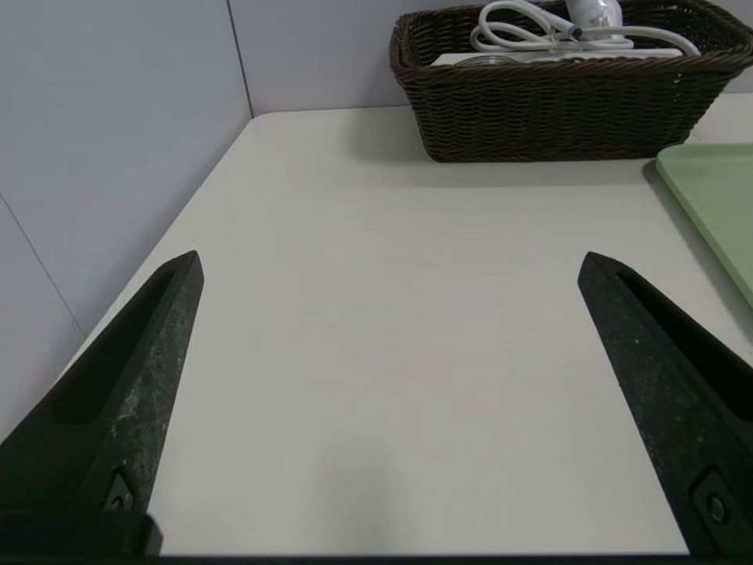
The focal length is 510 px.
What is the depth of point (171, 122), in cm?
47.4
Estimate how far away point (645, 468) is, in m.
0.239
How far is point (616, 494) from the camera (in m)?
0.231
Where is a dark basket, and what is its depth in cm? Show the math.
Position in the image: (574, 110)
Opposite edges: (402, 87), (737, 75)
Size in the image = √((737 - 402)² + (87 - 75)²) = 335 px
True size ≈ 25.8 cm
Distance = focal length × true size / size in the image = 510 × 25.8 / 335 = 39.3 cm
